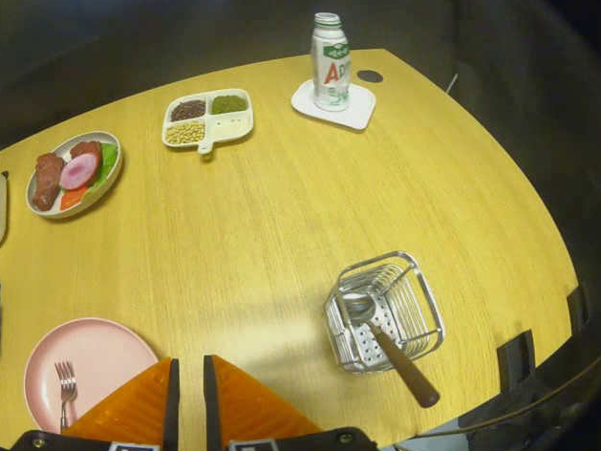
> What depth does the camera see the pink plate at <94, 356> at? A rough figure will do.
Estimated at 26 cm.
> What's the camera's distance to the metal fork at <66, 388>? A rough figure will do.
The depth is 23 cm.
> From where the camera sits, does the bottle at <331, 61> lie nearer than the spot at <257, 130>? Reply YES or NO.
YES
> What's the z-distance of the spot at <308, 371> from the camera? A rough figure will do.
Around 29 cm.
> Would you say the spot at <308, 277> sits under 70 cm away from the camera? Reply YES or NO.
YES
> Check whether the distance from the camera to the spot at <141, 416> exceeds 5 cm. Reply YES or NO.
YES
